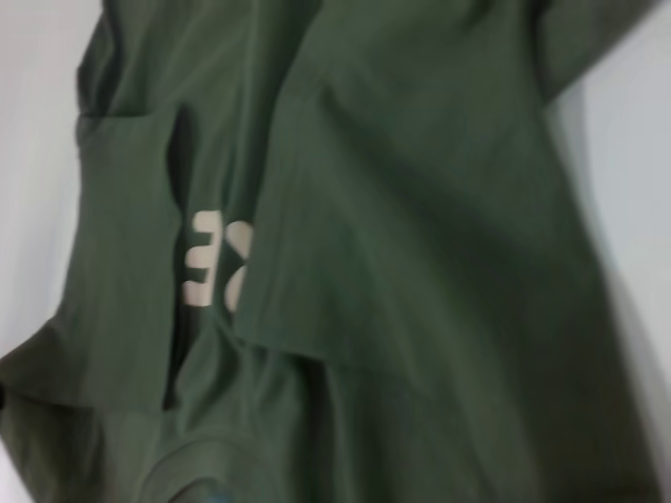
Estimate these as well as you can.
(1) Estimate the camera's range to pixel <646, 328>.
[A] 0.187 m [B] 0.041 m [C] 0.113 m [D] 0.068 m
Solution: A
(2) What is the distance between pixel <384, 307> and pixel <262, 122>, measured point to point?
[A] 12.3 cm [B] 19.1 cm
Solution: A
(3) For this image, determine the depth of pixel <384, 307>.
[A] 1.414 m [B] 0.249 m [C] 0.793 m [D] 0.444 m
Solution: B
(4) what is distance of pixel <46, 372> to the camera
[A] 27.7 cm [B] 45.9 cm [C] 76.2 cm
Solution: B
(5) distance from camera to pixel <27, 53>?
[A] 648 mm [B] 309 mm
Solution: A
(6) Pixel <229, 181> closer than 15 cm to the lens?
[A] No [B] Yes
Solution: A
